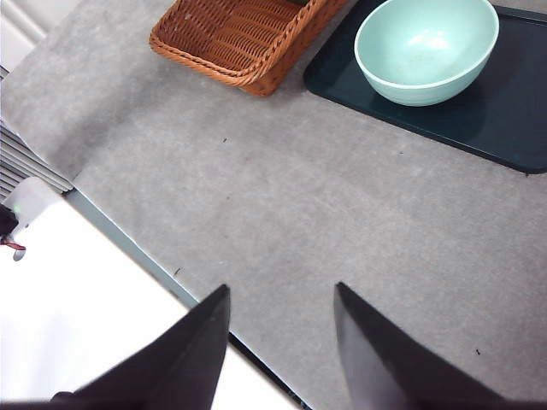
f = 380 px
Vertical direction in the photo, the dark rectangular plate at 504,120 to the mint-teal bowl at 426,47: up.
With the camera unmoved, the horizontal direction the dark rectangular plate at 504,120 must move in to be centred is left.
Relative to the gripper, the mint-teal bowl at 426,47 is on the right.
